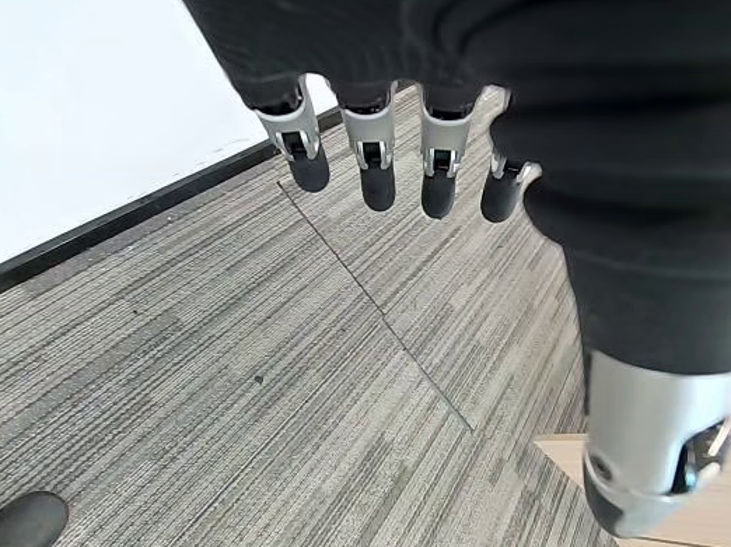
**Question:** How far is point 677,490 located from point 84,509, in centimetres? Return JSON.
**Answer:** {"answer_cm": 60.0}

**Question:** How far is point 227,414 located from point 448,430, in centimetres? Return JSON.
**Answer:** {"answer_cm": 39.8}

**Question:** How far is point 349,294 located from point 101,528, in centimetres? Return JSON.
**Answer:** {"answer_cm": 45.5}

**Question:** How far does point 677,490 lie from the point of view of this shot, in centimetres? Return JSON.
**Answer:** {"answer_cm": 8.8}

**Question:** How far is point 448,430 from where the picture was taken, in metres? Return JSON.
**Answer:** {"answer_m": 0.780}

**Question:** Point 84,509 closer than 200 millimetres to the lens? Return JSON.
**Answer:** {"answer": false}

